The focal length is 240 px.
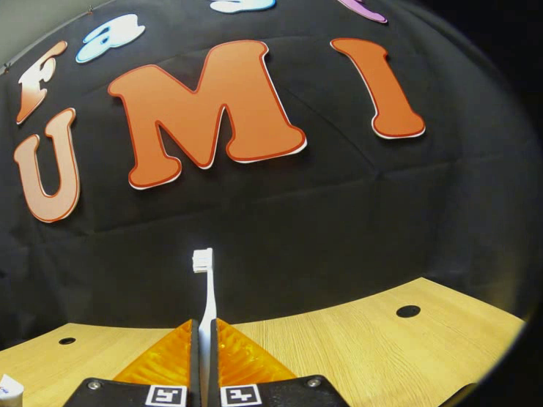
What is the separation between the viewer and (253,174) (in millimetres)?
529

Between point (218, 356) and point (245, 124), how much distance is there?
0.512 metres

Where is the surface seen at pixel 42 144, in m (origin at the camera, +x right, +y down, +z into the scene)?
(-0.658, -0.233, 0.433)

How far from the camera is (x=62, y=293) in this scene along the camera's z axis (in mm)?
468

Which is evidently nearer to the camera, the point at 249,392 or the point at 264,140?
the point at 249,392

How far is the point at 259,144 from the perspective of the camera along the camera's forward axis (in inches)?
20.47

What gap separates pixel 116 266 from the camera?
49.0cm

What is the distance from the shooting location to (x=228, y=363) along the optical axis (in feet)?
0.278

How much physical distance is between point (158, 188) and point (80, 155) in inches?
10.05

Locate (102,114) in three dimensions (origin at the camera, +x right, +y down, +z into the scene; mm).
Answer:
(-409, -281, 454)

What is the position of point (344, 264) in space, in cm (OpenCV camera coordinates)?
(20.2, 17.3, 58.5)

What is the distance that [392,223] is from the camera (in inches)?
23.37

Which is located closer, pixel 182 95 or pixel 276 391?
pixel 276 391

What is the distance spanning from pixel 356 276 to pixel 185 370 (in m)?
0.605

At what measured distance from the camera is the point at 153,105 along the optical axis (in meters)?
0.473

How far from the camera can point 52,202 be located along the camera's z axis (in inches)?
17.65

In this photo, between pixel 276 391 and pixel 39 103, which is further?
pixel 39 103

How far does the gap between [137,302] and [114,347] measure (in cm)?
16.3

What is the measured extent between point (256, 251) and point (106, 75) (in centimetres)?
68.5

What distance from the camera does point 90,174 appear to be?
1.515 feet

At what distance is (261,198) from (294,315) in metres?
0.374
